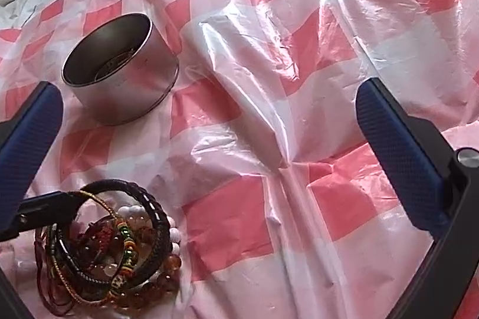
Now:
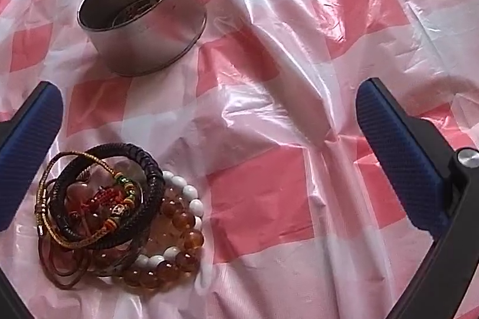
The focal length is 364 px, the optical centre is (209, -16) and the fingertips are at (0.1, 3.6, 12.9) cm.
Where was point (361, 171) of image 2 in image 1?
[313, 193]
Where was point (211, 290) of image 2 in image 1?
[188, 304]
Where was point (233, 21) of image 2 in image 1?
[201, 69]
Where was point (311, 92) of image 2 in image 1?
[266, 128]
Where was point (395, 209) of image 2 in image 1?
[345, 223]
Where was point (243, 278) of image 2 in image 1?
[215, 292]
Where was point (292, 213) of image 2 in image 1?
[253, 232]
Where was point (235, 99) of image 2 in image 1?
[204, 138]
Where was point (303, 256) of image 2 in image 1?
[264, 269]
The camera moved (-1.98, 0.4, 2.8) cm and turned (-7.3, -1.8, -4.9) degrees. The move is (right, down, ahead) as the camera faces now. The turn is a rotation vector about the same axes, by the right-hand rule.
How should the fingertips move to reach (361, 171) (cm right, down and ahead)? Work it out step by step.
Same point in image 1: (313, 193)
Lens distortion: too large to triangulate
Depth ≈ 13.6 cm
Right of the camera ≈ 6.7 cm
Down from the camera ≈ 8.3 cm
Offset = (right, down, depth) − fingertips = (6.7, 8.3, 13.6) − (0.1, 3.6, 12.9) = (6.6, 4.7, 0.7) cm
Is that point where the fingertips would close? no
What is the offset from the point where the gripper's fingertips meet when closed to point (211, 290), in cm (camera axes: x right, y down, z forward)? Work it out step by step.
Same point in image 1: (188, 304)
Lens distortion: too large to triangulate
Depth ≈ 12.0 cm
Right of the camera ≈ 0.1 cm
Down from the camera ≈ 13.7 cm
Offset = (right, down, depth) − fingertips = (0.1, 13.7, 12.0) − (0.1, 3.6, 12.9) = (0.0, 10.1, -0.9) cm
Is that point where the fingertips would close? no
